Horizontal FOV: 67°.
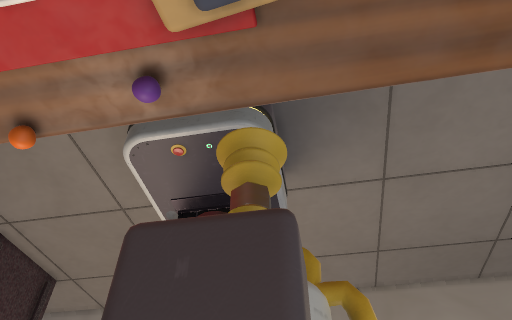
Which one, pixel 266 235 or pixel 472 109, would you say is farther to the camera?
pixel 472 109

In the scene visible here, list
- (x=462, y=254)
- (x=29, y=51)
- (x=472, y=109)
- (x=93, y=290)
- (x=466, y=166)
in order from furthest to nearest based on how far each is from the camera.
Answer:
(x=93, y=290), (x=462, y=254), (x=466, y=166), (x=472, y=109), (x=29, y=51)

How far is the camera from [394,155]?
5.108 feet

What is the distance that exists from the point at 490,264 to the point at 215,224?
2.573 meters

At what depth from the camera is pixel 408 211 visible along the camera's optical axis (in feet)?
5.994

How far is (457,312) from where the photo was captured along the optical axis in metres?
2.188

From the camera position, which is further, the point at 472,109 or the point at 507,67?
the point at 472,109

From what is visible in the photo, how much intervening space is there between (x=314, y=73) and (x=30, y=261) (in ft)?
7.533

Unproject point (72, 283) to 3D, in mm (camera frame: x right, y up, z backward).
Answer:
(-1124, -757, -2358)

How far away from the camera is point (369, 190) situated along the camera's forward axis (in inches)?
67.54

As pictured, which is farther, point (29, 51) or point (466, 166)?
point (466, 166)

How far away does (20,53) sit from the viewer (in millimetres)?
349

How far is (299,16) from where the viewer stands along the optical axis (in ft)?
1.083

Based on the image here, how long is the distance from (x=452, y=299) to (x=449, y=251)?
36.6 centimetres

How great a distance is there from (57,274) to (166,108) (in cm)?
228.4

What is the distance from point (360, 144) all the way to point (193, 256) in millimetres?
1512

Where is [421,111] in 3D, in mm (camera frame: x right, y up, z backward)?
(600, 176, -1394)

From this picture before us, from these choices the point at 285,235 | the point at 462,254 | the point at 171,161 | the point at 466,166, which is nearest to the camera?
the point at 285,235

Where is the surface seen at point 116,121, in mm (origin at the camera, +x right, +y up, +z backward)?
(-150, 41, -415)

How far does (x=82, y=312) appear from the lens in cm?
262.4

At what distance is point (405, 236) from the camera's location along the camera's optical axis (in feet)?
6.498

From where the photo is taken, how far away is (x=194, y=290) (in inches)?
2.31

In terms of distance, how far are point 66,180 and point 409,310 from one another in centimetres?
197.4
